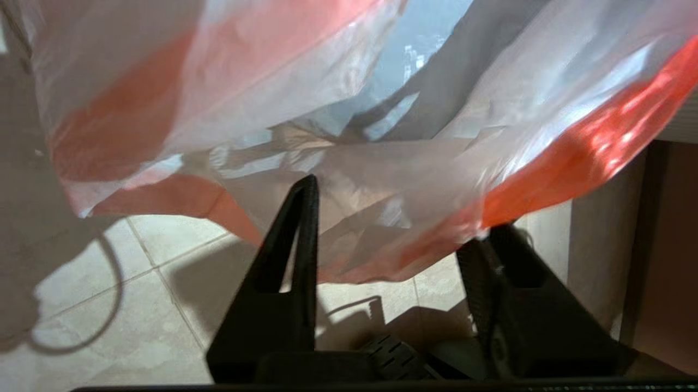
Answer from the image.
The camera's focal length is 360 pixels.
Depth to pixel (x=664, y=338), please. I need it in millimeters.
1125mm
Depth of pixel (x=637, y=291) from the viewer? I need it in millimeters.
1135mm
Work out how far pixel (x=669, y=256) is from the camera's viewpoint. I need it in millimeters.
1022mm
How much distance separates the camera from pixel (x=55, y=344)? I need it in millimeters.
324mm
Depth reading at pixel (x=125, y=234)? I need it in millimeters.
331mm
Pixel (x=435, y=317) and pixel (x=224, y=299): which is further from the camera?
pixel (x=435, y=317)
